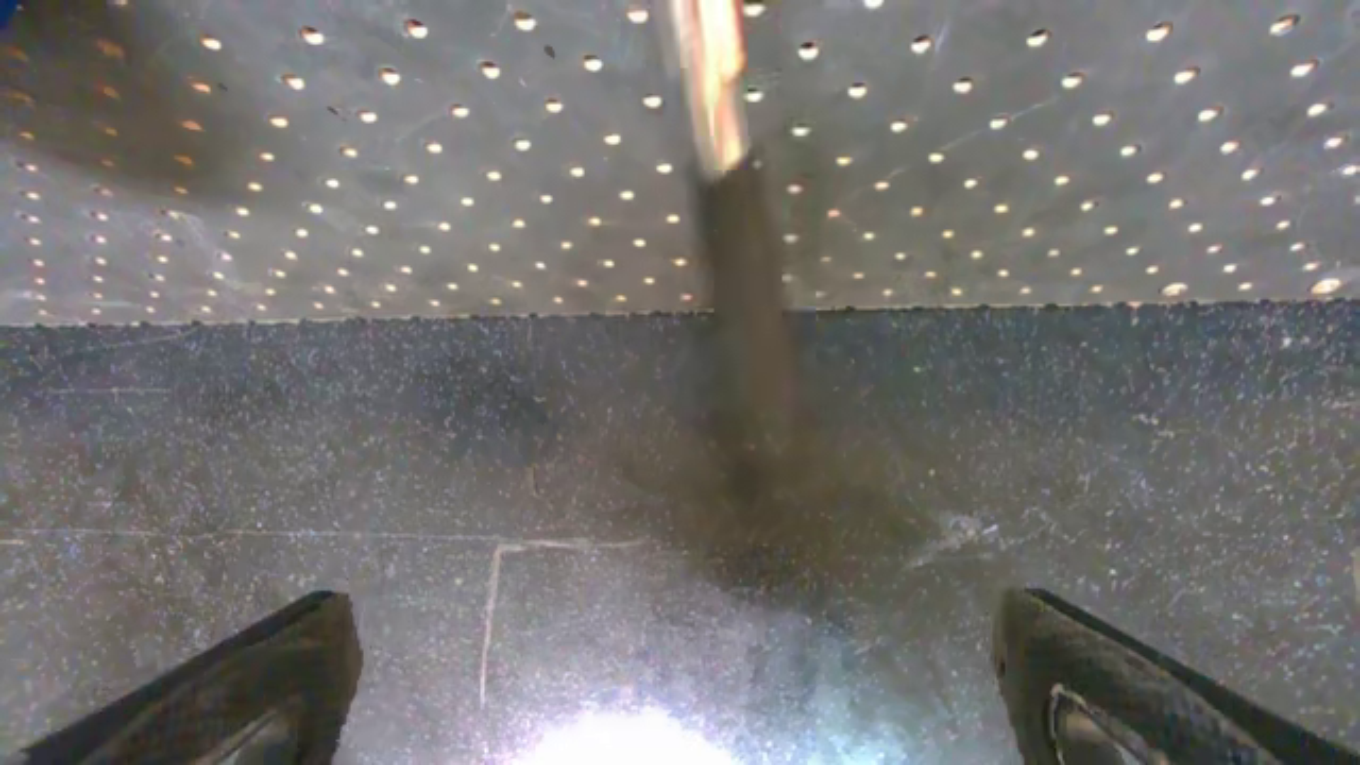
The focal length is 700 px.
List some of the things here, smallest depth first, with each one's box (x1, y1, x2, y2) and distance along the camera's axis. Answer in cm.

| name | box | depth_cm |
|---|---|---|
| perforated metal plate | [0, 0, 1360, 323] | 20.8 |
| blurry brown stick | [672, 0, 795, 502] | 24.4 |

